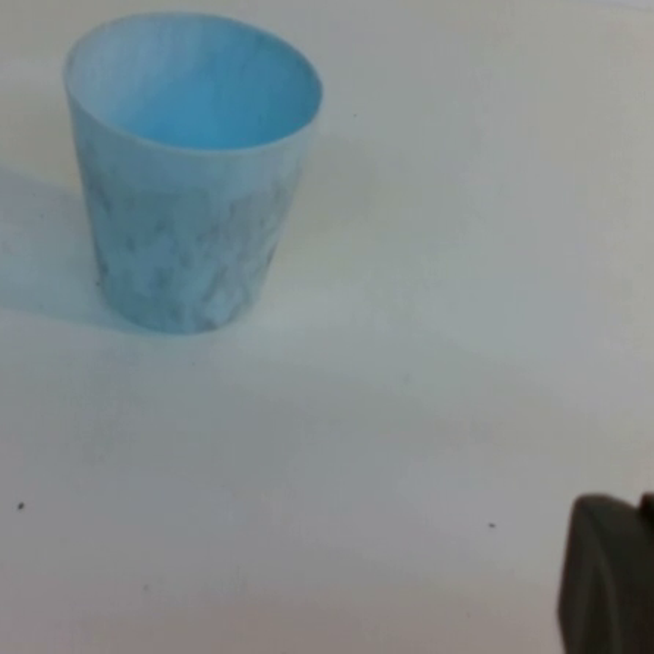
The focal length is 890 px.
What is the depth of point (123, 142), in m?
0.256
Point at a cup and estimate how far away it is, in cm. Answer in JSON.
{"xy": [188, 170], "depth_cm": 25.9}
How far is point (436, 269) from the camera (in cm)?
36.6
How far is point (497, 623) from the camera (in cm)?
26.0
